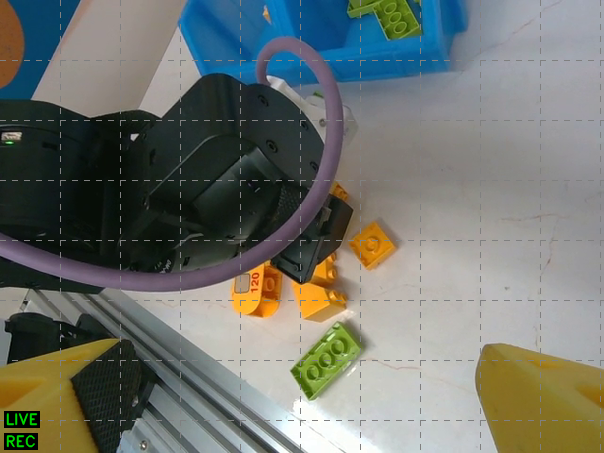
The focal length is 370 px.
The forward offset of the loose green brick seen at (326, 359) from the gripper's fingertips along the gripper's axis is 0.17m.
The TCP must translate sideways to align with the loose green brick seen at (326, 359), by 0.02m to the right.
